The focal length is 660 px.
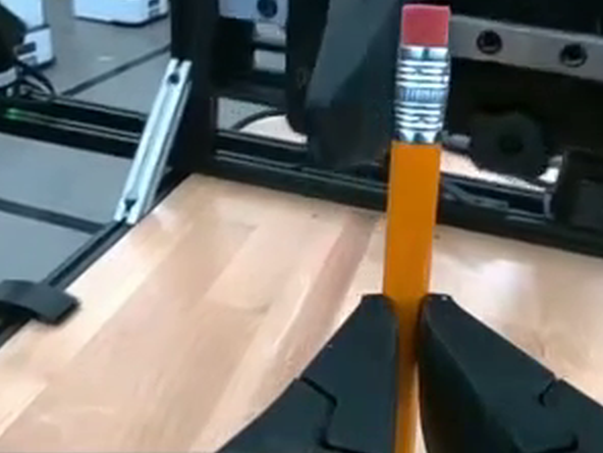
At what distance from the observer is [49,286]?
460 millimetres

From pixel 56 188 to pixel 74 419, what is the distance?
2.104 metres

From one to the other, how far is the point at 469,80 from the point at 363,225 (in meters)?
0.410

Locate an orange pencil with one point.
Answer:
(410, 186)

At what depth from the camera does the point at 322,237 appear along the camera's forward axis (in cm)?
55.3

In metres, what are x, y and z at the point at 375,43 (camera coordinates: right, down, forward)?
(0.016, -0.038, 0.134)

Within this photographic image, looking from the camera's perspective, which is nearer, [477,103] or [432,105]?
[432,105]

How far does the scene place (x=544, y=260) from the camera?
0.549 metres

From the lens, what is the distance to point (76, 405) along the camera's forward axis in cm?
37.3

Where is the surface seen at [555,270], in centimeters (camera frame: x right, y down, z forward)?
(21.2, 3.6, 53.7)

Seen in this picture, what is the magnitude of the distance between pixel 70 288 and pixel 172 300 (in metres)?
0.071

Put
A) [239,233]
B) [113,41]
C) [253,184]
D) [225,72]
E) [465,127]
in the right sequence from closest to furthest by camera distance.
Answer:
[465,127] → [225,72] → [239,233] → [253,184] → [113,41]

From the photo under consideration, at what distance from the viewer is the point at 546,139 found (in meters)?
0.169

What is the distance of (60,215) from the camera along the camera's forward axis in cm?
214.9

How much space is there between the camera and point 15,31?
676 mm

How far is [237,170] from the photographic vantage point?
626mm

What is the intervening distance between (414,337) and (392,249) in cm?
1.5

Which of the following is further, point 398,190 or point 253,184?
point 253,184
